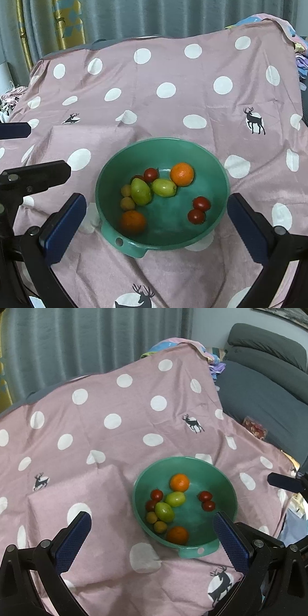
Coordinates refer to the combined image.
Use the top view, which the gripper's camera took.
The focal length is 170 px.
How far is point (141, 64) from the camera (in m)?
0.60
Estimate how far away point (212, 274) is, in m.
0.20
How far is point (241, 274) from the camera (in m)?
0.19
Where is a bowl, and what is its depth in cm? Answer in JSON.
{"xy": [113, 167], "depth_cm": 29.2}
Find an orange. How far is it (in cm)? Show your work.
Pixel: (182, 173)
Opposite edges: (173, 166), (191, 183)
Size in pixels = √((191 − 173)² + (183 − 166)²) = 25 px
Physical size ≈ 4.6 cm
Depth = focal length × physical size / size in pixels = 170 × 4.6 / 25 = 31.3 cm
